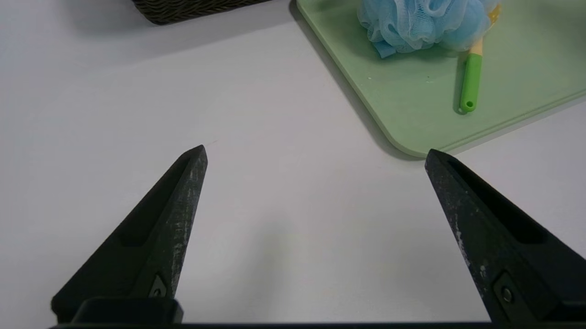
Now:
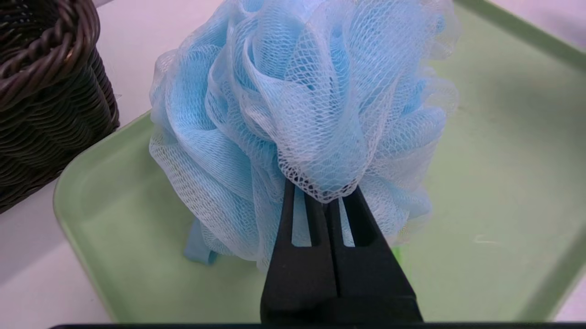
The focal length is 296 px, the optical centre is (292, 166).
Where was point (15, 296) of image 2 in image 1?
[269, 34]
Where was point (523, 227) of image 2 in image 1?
[559, 78]
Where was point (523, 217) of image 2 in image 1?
[561, 74]
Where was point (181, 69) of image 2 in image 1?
out of view
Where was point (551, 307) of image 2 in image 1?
[563, 108]
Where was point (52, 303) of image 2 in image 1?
[287, 41]
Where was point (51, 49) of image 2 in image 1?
out of view
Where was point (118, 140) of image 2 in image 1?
out of view
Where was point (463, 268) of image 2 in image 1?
[515, 84]
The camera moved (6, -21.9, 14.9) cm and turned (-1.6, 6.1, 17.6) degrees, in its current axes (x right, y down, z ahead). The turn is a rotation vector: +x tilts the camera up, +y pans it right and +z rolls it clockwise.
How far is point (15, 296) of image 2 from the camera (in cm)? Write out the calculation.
In image 1: (269, 34)
Lens distortion: small
With the camera's turn undone = (269, 34) rotated by (1.6, -6.1, -17.6) degrees = (195, 40)
Shift in y = 40 − 296 = -256 px
Pixels from centre = 40 − 166 = -126 px
Depth = (focal length × move down − pixels from centre × move ahead) / shift = (296 × (-21.9) − (-126) × 14.9) / (-256) = (-6482.4 − (-1877.4)) / (-256) = -4605 / (-256) = 18.0 cm
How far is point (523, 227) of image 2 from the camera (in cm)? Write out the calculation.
In image 1: (559, 78)
Lens distortion: small
With the camera's turn undone = (559, 78) rotated by (1.6, -6.1, -17.6) degrees = (473, 9)
Shift in y = 9 − 227 = -218 px
Pixels from centre = 9 − 166 = -157 px
Depth = (focal length × move down − pixels from centre × move ahead) / shift = (296 × (-21.9) − (-157) × 14.9) / (-218) = (-6482.4 − (-2339.3)) / (-218) = -4143.1 / (-218) = 19.0 cm
